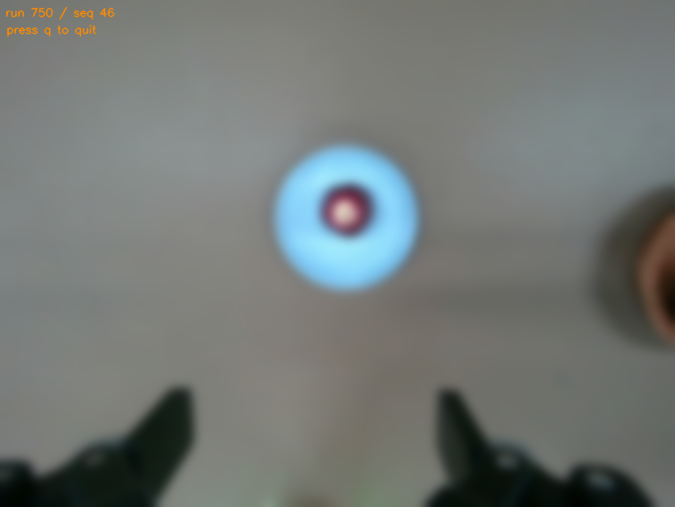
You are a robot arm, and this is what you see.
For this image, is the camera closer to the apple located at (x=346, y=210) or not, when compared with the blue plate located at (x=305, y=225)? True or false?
true

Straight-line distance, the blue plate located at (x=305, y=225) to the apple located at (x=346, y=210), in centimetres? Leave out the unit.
10.4

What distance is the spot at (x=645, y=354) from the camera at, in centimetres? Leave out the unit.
62.1

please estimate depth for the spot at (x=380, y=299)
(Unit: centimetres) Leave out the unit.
62.4

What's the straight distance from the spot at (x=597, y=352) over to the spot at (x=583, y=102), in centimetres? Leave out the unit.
36.8

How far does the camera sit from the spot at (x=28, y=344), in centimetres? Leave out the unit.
65.8

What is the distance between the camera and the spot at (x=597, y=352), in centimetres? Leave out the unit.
62.3

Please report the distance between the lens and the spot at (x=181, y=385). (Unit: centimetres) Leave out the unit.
65.9

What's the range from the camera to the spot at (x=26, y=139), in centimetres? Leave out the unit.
60.7

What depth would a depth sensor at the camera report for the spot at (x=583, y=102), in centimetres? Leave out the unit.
56.9

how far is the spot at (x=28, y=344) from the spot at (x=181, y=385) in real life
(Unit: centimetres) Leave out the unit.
25.2

